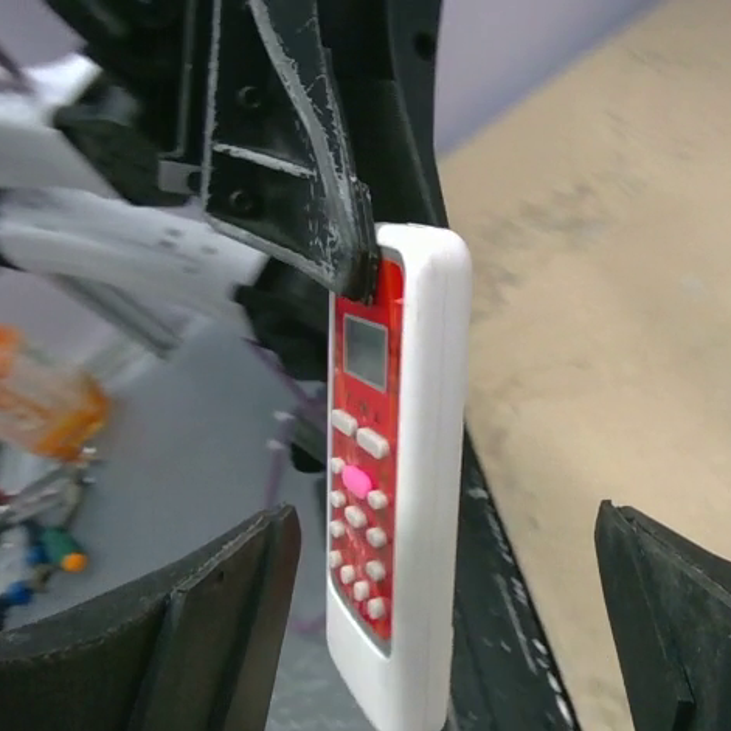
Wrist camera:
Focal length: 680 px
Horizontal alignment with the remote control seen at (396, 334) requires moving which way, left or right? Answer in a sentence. Pretty sure it's left.
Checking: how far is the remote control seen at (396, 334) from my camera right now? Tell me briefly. Somewhere near 0.152 meters.
